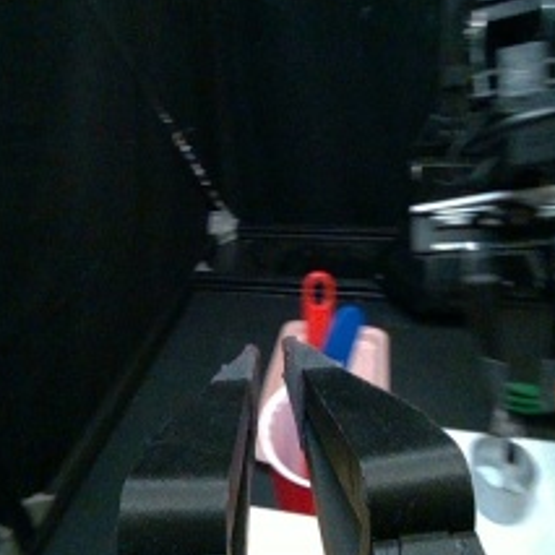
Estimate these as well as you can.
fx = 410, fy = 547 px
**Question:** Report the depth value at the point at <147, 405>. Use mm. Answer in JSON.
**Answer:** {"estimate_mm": 532}

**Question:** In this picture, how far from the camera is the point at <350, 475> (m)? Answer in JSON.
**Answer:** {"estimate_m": 0.081}

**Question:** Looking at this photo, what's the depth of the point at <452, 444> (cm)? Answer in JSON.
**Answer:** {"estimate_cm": 7.7}

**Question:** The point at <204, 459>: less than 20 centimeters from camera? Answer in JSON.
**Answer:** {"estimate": true}

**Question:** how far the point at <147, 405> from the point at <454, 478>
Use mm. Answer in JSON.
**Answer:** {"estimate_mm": 513}

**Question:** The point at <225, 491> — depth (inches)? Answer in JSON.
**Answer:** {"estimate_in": 2.8}

